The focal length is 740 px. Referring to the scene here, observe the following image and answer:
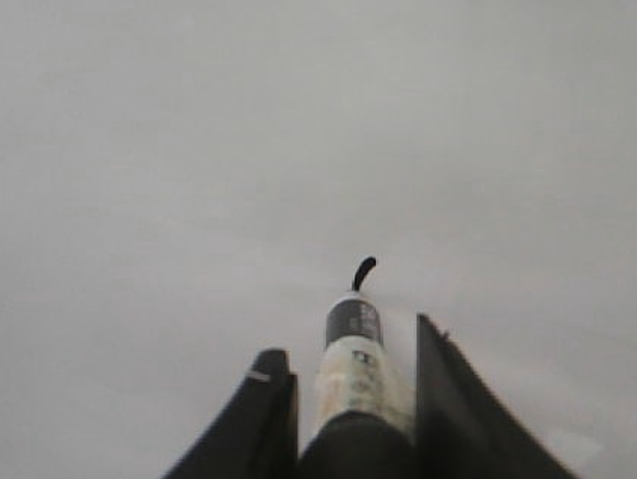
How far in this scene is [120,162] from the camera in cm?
25.5

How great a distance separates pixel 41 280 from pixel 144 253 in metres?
0.06

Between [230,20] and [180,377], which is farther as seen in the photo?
[180,377]

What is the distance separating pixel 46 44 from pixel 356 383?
198mm

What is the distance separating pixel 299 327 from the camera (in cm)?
24.4

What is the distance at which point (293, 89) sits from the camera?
0.21m

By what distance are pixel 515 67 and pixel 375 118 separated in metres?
0.04

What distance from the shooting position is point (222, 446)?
0.279ft

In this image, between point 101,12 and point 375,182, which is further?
point 101,12

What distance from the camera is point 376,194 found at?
0.21m

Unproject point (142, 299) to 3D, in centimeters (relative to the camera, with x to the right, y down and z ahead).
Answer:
(-6.3, 2.2, 27.3)

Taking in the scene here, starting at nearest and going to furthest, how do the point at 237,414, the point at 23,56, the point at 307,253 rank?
the point at 237,414 → the point at 307,253 → the point at 23,56

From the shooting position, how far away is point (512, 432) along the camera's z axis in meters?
0.09

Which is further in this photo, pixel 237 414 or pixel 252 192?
pixel 252 192

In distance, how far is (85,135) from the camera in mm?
258

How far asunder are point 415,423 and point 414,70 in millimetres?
123

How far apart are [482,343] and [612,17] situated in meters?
0.10

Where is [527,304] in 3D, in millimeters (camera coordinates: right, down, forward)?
(57, 18, 204)

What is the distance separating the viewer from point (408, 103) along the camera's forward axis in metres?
0.20

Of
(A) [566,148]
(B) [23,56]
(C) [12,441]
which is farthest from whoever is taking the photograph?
(C) [12,441]

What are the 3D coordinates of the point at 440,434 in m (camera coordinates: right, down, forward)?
(0.014, 0.023, 0.089)

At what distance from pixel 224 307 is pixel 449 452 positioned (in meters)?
0.18

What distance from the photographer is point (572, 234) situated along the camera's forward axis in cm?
19.1
